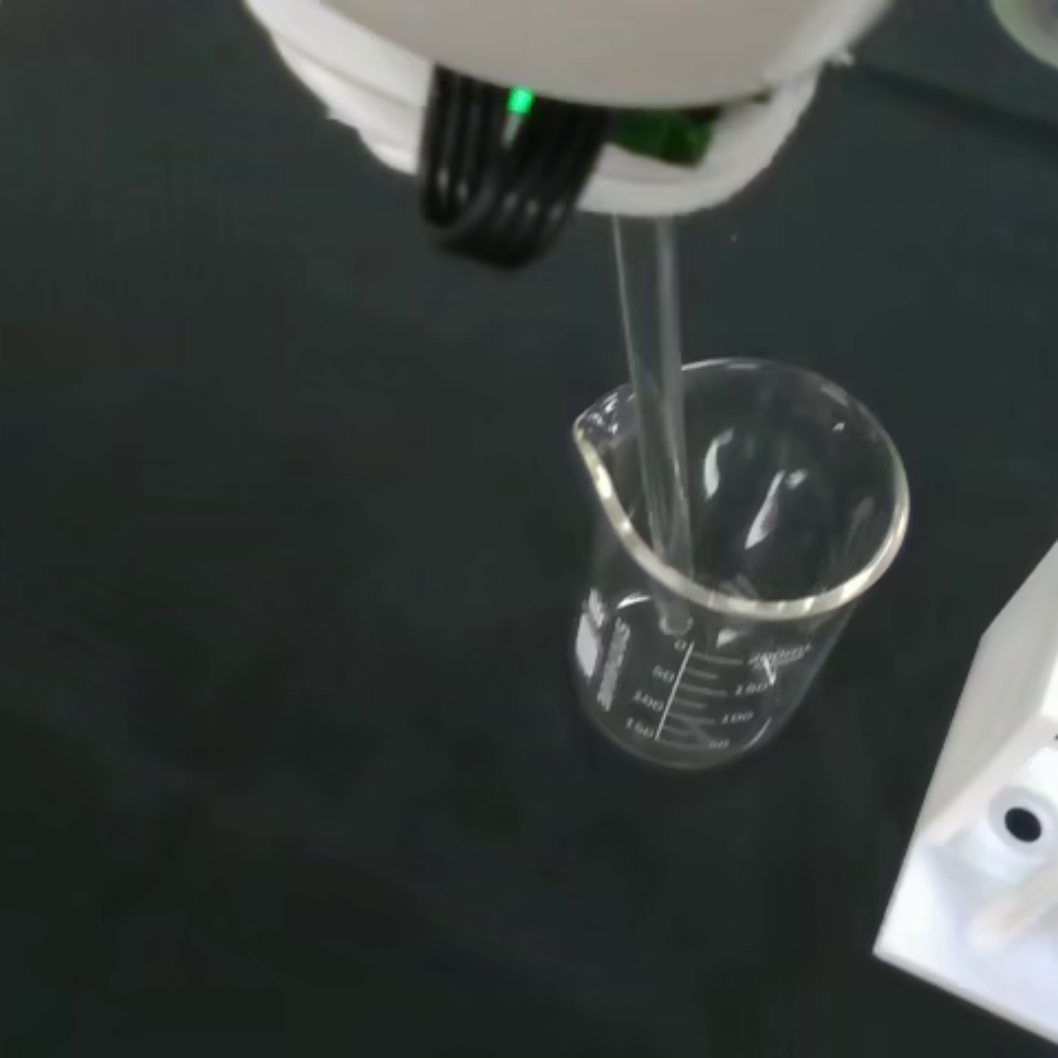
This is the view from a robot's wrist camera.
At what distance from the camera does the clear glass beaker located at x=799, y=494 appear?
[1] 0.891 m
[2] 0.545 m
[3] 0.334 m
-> 3
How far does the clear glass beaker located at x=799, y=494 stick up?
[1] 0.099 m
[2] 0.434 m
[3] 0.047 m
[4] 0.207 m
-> 1
